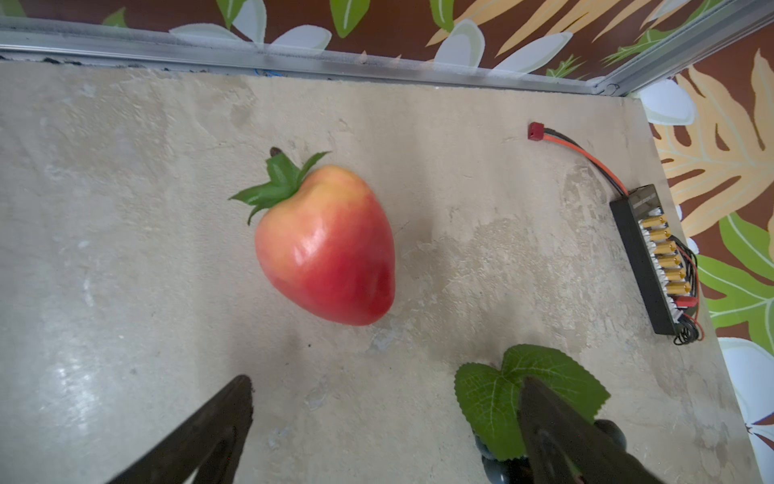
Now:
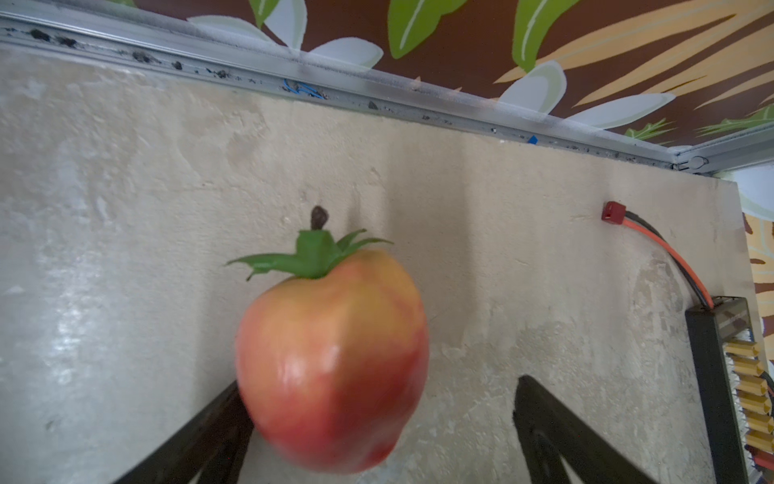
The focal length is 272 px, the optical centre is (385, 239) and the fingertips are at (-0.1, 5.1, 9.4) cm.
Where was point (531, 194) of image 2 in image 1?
[467, 125]
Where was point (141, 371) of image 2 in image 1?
[206, 275]
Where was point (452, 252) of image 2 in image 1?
[412, 174]
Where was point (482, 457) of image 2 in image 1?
[461, 319]
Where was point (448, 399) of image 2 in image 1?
[428, 279]
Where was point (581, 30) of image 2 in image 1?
out of view
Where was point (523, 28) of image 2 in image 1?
out of view
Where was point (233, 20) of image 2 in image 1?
[207, 26]
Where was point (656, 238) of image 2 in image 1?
[575, 147]
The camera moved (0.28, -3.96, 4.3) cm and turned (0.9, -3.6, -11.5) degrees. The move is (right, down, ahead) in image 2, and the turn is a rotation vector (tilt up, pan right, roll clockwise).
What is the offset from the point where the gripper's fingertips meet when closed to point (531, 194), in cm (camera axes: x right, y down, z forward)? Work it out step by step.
In image 1: (467, 125)
Lens distortion: small, but non-square pixels can throw off triangulation
Estimated depth ≈ 17.2 cm
Right of the camera ≈ 9.3 cm
Down from the camera ≈ -2.7 cm
From the fingertips = (right, down, depth) - fingertips = (9.3, -2.7, 17.2) - (-0.1, 5.1, 9.4) = (9.4, -7.8, 7.8) cm
Would the fingertips close on that exact spot? no
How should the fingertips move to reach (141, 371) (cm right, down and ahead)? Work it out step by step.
In image 1: (206, 275)
Lens distortion: small
Corrected for the turn = (206, 275) rotated by (-0.9, 3.6, 11.5) degrees = (225, 244)
Shift in y = 244 - 371 = -127 px
Pixels from centre = 244 - 239 = 5 px
Depth = (focal length * move down - pixels from centre * move ahead) / shift = (272 * (-3.96) - 5 * 4.3) / (-127) = (-1077.12 - 21.5) / (-127) = -1098.62 / (-127) = 8.7 cm
Right of the camera ≈ -7.8 cm
Down from the camera ≈ 4.0 cm
From the fingertips = (right, down, depth) - fingertips = (-7.8, 4.0, 8.7) - (-0.1, 5.1, 9.4) = (-7.7, -1.1, -0.7) cm
Would the fingertips close on that exact spot? no
